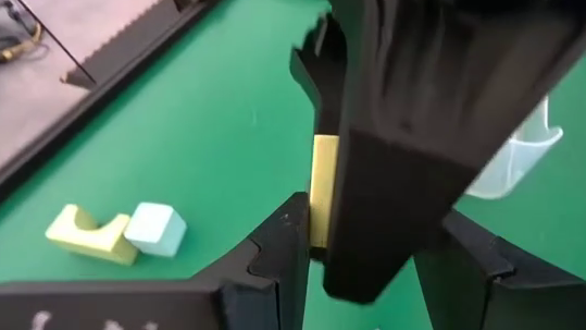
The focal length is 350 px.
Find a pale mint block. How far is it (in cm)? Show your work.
Position in the image: (154, 231)
Opposite edges: (131, 216), (181, 241)
Apparent size = √((181 - 131)² + (241 - 216)²) = 56 px
Real size ≈ 4.2 cm
Distance = focal length · real size / apparent size = 350 · 4.2 / 56 = 26.2 cm
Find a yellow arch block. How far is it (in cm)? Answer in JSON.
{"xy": [75, 232], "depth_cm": 26.4}
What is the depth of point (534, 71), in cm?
6.0
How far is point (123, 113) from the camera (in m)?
0.390
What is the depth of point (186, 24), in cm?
47.4
